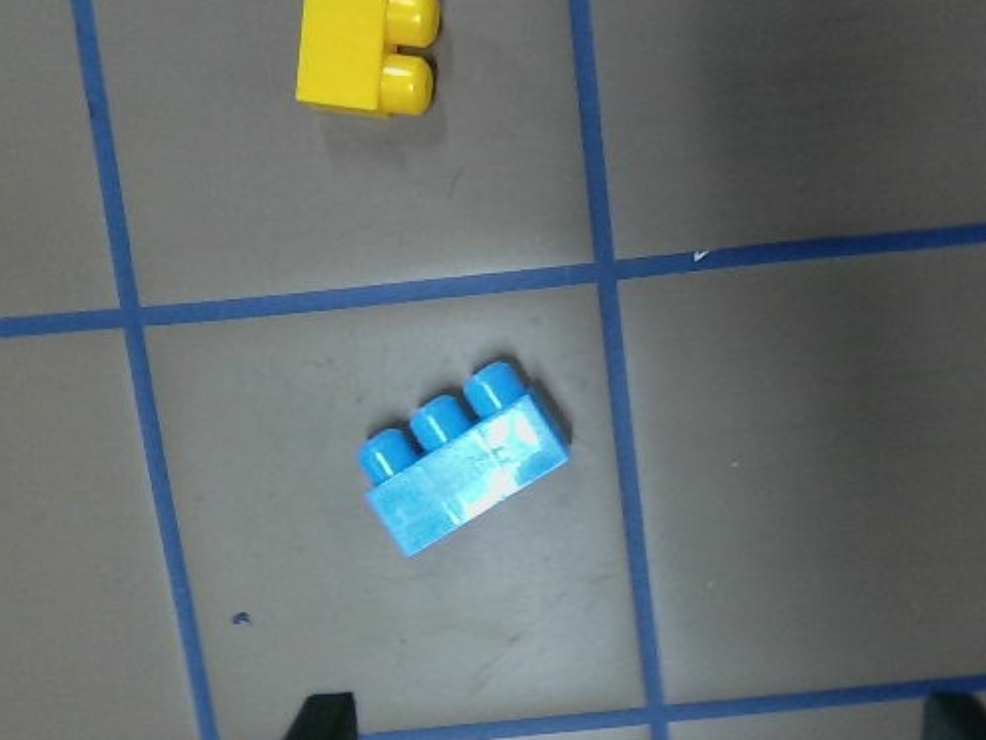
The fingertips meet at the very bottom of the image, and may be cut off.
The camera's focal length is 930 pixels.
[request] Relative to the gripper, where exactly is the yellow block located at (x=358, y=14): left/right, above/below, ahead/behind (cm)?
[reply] left by 11.2 centimetres, then up by 19.1 centimetres, then forward by 28.0 centimetres
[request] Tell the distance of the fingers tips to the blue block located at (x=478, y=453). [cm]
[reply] approximately 29.1 centimetres
